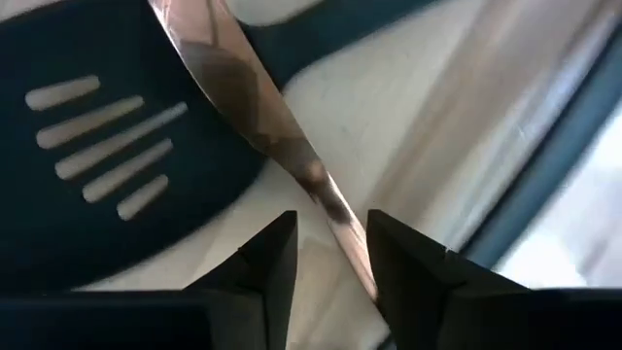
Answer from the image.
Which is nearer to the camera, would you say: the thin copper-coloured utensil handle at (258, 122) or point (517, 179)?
The thin copper-coloured utensil handle at (258, 122).

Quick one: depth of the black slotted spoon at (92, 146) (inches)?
4.0in.

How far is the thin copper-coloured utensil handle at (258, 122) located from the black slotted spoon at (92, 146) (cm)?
5.3cm.

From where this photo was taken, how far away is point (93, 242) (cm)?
10.7cm.

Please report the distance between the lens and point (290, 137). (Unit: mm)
113mm.

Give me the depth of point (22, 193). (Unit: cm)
9.9cm.

